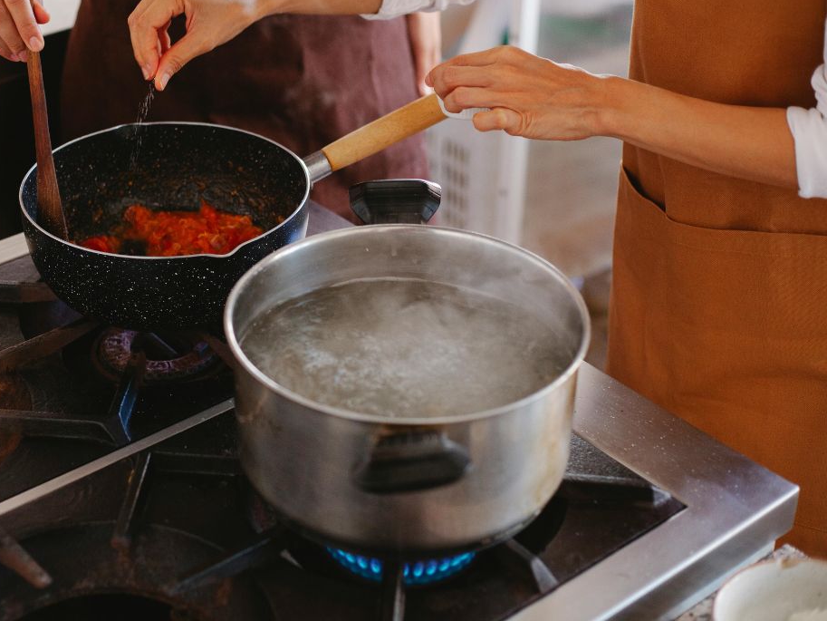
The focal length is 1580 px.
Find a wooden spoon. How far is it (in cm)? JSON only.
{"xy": [41, 129], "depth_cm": 121.7}
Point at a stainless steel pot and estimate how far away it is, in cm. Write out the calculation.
Pixel: (407, 453)
Edges: (227, 310), (556, 486)
Apparent size = sqrt((556 - 227)^2 + (486 - 310)^2) = 373 px
Actual size: about 22.5 cm
Distance from the camera = focal length * actual size / apparent size = 1580 * 22.5 / 373 = 95.3 cm
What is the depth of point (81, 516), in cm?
106.1
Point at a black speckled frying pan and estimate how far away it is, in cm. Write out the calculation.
Pixel: (182, 188)
Edges: (35, 262), (443, 115)
Apparent size = sqrt((443 - 35)^2 + (262 - 115)^2) = 434 px
Actual size: about 35.4 cm
Distance from the camera = focal length * actual size / apparent size = 1580 * 35.4 / 434 = 128.9 cm
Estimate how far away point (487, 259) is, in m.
1.056
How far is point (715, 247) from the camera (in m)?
1.248
